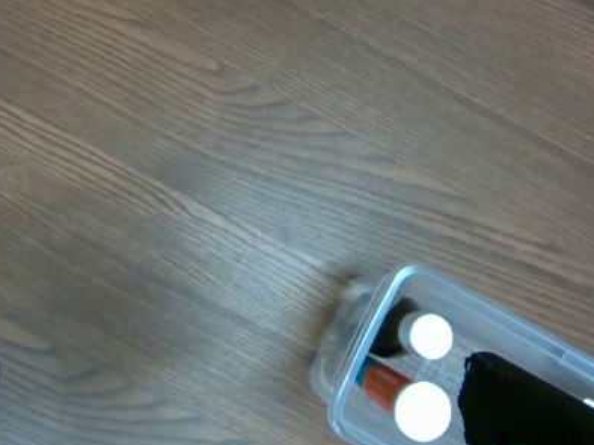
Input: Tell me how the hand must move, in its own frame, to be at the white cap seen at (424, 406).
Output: Travel 120 millimetres right, 170 millimetres down and 137 millimetres forward.
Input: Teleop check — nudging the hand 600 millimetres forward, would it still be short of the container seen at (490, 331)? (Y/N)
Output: N
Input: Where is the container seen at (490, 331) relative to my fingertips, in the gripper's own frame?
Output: In the end effector's own frame, reaching the container seen at (490, 331) takes a move of 242 millimetres right, 234 millimetres down and 276 millimetres forward.
